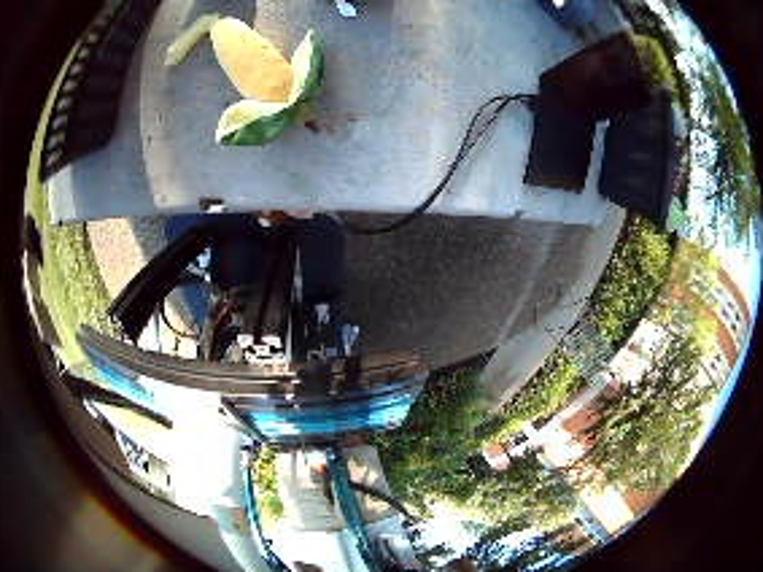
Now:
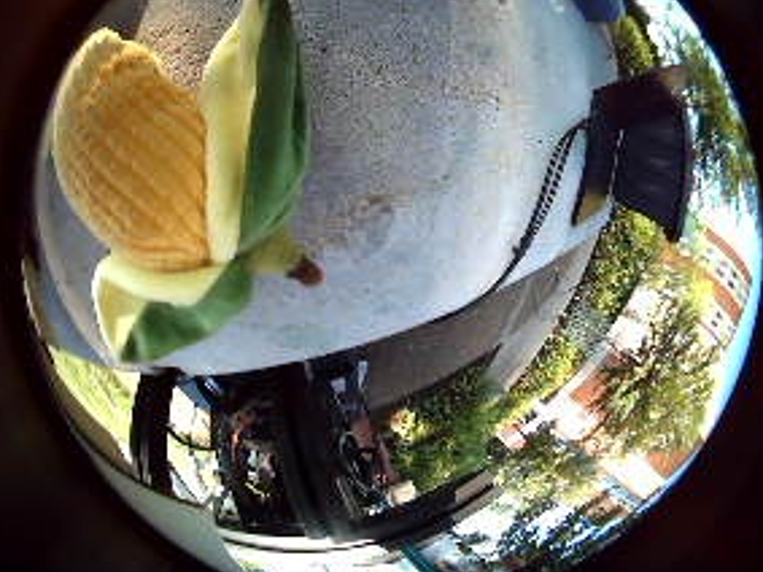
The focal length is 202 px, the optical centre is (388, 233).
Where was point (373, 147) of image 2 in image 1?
[349, 92]
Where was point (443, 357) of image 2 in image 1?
[436, 347]
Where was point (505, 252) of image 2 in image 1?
[437, 169]
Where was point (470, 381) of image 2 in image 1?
[460, 380]
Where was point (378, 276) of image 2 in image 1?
[347, 155]
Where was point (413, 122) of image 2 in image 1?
[368, 84]
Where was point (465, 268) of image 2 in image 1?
[404, 171]
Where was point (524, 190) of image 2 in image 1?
[450, 130]
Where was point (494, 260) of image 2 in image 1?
[429, 172]
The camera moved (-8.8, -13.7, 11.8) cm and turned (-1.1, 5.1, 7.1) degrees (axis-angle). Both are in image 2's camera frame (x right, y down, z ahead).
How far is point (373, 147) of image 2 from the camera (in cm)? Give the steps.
In image 1: (349, 92)
Lens distortion: too large to triangulate
Depth ~ 10.6 cm
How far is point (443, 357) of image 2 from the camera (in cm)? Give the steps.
In image 1: (436, 347)
Lens distortion: too large to triangulate
Depth ~ 134.4 cm
